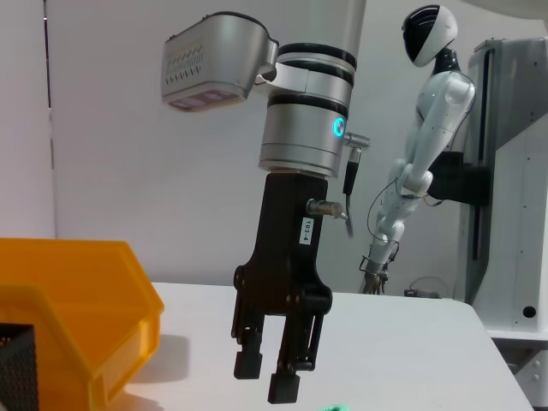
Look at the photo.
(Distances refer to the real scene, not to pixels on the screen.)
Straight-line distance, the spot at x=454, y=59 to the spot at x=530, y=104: 0.31m.
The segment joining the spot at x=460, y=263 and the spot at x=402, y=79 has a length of 1.07m.
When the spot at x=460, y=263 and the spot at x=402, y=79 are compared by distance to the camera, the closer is the spot at x=460, y=263.
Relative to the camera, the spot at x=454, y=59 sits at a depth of 1.92m.
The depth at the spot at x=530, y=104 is 1.78m.
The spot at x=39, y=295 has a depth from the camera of 0.34m.
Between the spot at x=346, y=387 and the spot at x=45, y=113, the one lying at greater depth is the spot at x=45, y=113.
